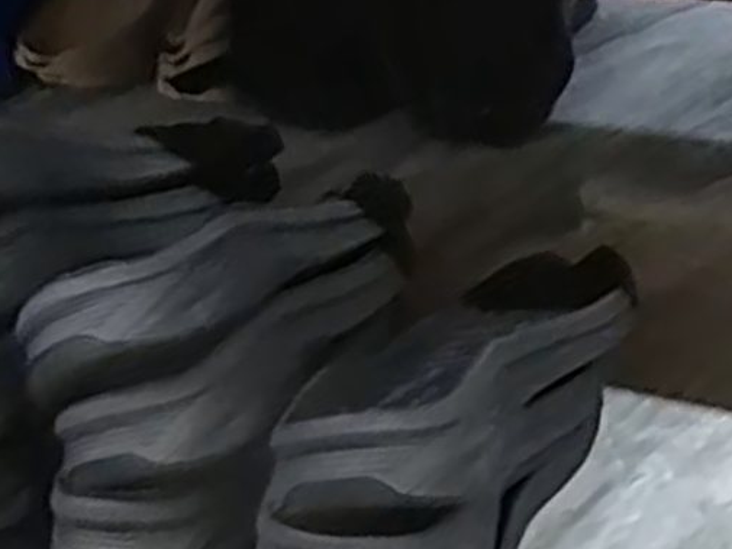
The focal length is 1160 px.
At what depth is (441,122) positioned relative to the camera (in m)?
0.956

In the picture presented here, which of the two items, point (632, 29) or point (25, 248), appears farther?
point (632, 29)

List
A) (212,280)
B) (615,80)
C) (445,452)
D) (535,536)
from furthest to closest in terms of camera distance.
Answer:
(615,80) > (535,536) > (212,280) > (445,452)

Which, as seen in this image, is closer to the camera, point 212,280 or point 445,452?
point 445,452

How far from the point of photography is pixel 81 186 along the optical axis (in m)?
0.609

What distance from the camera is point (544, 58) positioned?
3.162 feet

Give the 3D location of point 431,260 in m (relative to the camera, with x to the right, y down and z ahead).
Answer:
(0.045, -0.010, 0.806)

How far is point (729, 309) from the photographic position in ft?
2.389

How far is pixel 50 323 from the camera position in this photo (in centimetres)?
47.9

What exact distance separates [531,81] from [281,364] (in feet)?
1.621

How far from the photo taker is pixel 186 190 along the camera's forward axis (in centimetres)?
65.4

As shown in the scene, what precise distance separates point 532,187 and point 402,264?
257 mm

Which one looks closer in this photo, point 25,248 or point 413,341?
point 25,248

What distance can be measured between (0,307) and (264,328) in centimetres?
12.0

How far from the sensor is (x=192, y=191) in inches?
25.79

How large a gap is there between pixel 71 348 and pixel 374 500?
145mm

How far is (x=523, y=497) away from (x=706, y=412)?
135 mm

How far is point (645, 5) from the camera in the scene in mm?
1106

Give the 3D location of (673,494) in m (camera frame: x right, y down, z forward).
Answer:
(0.165, 0.118, 0.620)

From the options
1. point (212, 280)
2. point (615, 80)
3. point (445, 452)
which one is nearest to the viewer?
point (445, 452)

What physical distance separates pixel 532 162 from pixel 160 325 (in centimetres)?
49.8

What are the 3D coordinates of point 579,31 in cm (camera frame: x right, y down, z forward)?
(19.7, -22.6, 107.4)

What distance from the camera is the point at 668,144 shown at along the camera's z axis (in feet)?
3.008
